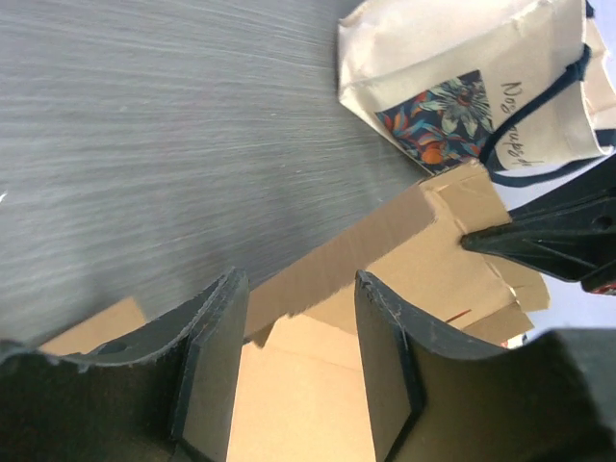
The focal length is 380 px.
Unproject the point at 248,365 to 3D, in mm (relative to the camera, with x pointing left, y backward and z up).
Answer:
(44, -277, -97)

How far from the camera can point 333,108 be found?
1.543 ft

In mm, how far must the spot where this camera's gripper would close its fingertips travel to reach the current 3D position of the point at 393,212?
66

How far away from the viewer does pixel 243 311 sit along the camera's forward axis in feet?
0.469

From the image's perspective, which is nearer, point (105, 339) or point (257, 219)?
point (105, 339)

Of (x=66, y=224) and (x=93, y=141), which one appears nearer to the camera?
(x=66, y=224)

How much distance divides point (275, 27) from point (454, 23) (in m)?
0.200

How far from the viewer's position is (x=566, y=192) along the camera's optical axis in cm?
22.6

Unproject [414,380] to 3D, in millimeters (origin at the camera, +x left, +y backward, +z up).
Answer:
(-20, -72, -28)

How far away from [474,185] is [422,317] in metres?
0.137

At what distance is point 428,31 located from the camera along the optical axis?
429mm

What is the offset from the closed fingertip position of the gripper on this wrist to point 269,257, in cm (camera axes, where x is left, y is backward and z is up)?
(3.1, -18.7, -0.3)

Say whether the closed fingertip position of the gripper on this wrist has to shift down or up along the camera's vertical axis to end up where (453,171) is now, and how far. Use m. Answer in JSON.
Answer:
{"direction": "up", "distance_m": 0.050}

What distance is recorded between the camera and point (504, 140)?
451mm

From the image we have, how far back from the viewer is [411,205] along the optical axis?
18.5 centimetres

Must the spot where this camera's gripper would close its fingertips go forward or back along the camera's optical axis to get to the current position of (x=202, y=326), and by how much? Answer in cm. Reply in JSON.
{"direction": "back", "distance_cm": 6.0}

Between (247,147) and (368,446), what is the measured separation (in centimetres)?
29.6

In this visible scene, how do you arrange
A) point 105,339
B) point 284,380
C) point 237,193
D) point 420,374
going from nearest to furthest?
point 420,374
point 105,339
point 284,380
point 237,193

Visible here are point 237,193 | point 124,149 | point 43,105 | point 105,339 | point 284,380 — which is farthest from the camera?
point 237,193

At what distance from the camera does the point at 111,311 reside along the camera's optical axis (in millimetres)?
215

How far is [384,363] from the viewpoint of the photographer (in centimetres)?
9.7

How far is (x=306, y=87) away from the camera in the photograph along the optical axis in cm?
44.1

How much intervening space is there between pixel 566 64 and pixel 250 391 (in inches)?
16.52

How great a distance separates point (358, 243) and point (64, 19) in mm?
259

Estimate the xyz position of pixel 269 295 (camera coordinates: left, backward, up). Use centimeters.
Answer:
(2.3, -21.6, -3.6)

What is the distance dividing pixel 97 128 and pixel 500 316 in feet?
1.261

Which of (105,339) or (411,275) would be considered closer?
(105,339)
